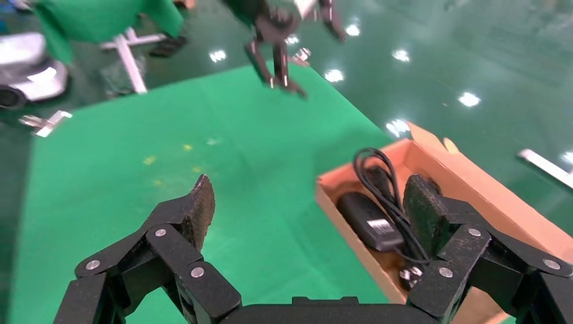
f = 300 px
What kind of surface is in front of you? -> It is a table covered with a bright green cloth, standing on a shiny dark green floor.
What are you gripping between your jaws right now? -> Nothing is gripped between my jaws.
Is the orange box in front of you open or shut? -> Open
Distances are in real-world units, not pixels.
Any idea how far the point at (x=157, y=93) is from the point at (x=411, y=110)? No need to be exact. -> I'd say 158 cm.
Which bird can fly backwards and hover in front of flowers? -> The hummingbird
